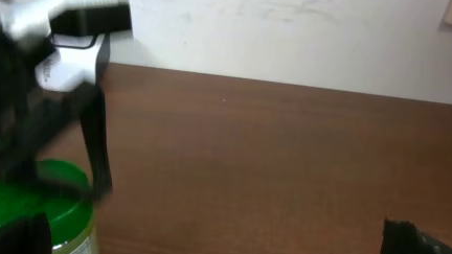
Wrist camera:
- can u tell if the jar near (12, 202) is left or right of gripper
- Left
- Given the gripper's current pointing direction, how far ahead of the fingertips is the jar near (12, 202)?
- 9.3 cm
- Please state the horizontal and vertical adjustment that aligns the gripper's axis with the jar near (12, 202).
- 12.0 cm left and 6.4 cm down
